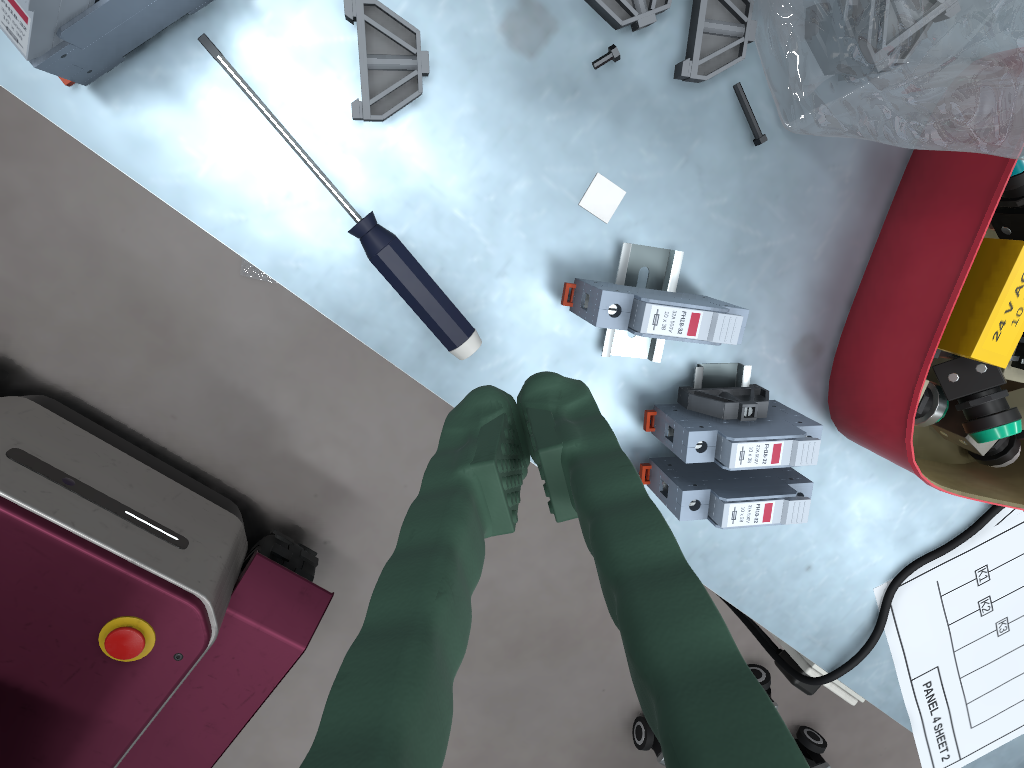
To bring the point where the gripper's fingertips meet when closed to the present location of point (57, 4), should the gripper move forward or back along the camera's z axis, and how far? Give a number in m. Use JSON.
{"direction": "forward", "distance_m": 0.046}

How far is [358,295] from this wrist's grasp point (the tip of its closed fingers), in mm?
189

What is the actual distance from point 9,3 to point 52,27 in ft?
0.042

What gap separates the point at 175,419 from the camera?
0.822 metres

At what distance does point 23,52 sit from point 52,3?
3.3 centimetres

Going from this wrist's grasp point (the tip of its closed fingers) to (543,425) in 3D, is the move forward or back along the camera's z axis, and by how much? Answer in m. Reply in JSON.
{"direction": "back", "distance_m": 0.026}

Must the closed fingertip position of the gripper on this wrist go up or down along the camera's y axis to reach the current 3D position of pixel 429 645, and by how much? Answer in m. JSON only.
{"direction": "down", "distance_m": 0.025}

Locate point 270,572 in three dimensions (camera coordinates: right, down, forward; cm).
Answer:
(-26.9, 21.0, 73.2)

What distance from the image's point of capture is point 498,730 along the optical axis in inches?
41.53

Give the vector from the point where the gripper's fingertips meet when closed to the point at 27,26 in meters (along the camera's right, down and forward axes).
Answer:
(-0.168, -0.133, 0.050)

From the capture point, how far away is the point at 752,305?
0.379m

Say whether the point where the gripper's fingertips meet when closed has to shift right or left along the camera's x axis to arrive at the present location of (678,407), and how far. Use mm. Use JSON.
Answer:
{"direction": "right", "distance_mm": 93}

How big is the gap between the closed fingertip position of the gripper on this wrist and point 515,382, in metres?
0.191

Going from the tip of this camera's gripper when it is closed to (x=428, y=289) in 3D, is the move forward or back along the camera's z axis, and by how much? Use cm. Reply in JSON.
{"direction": "forward", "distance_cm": 15.0}

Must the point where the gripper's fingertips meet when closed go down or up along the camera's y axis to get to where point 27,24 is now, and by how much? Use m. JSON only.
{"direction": "up", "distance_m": 0.133}

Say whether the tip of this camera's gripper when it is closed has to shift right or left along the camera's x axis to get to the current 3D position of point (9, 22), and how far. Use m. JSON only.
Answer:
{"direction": "left", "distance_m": 0.178}

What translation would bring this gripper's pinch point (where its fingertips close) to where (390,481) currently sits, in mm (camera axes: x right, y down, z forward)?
(-170, 123, 727)

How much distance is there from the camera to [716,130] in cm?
34.7

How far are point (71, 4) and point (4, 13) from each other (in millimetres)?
25

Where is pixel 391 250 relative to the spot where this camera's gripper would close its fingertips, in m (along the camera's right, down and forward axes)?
(-0.061, -0.075, 0.142)
